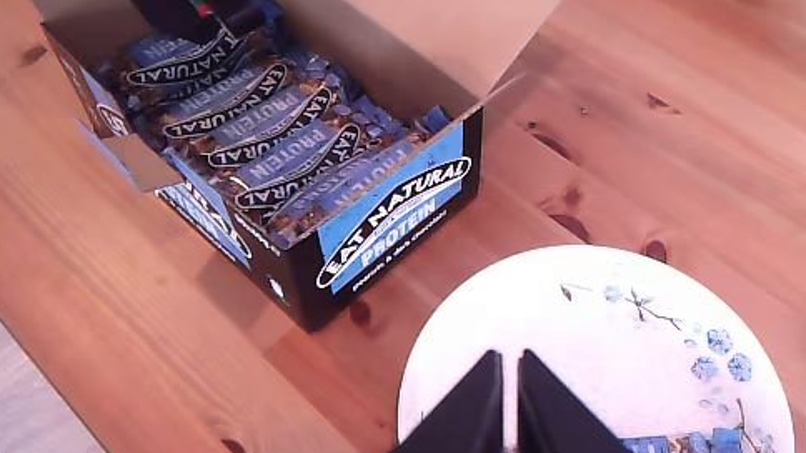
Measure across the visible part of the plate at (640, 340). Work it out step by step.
Physical size ≈ 18.9 cm
Edges: (427, 324), (790, 416)
Apparent size = √((790 − 427)² + (416 − 324)²) = 374 px
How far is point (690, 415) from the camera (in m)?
0.401
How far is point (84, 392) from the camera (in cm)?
40.3
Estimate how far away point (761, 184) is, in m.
0.512
